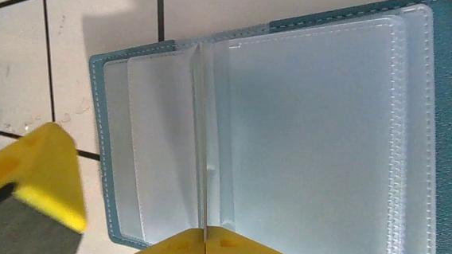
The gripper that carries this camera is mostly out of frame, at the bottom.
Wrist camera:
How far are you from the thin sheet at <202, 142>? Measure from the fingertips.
Approximately 44 millimetres.
